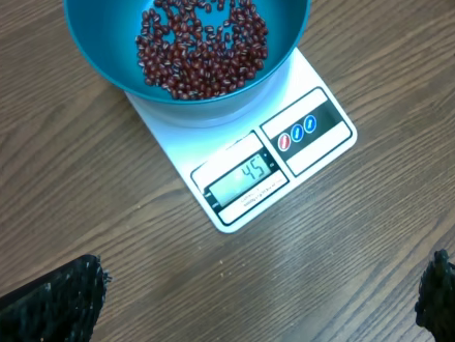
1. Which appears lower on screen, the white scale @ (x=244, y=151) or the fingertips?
The fingertips are lower in the camera image.
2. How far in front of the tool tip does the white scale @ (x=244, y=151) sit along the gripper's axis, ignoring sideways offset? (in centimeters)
Estimated 19.4 centimeters.
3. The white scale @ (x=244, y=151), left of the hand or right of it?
Left, I think.
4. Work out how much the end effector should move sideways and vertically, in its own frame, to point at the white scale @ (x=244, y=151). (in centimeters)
It's 2.0 centimeters left and 5.3 centimeters down in the gripper's frame.
